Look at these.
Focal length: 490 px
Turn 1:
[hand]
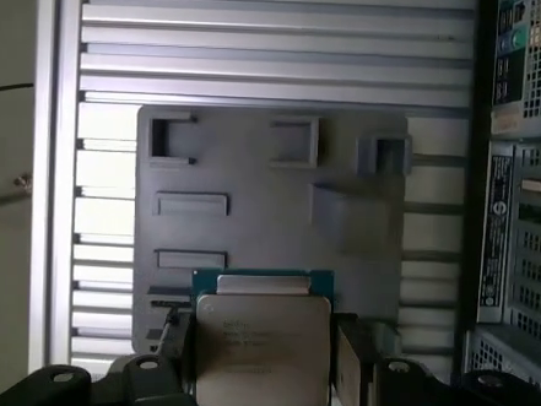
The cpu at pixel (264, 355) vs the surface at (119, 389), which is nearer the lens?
the surface at (119, 389)
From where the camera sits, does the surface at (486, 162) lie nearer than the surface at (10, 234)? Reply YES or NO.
YES
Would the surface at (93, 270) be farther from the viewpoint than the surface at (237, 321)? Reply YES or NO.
YES
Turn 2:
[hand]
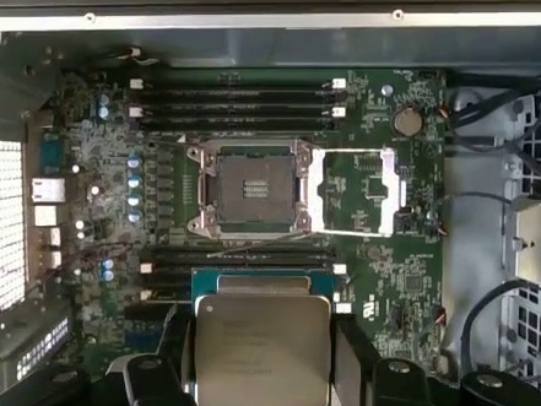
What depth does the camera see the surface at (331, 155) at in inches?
It's roughly 14.6 inches from the lens.
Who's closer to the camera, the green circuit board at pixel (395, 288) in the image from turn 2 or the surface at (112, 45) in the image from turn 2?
It's the surface at (112, 45) in the image from turn 2.
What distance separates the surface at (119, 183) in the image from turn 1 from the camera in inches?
Around 15.4 inches.
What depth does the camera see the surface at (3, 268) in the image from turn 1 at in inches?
Close to 47.0 inches.
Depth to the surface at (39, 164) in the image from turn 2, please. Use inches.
Looks like 13.3 inches.
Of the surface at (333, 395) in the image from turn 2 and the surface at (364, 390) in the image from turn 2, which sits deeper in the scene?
It's the surface at (333, 395) in the image from turn 2.
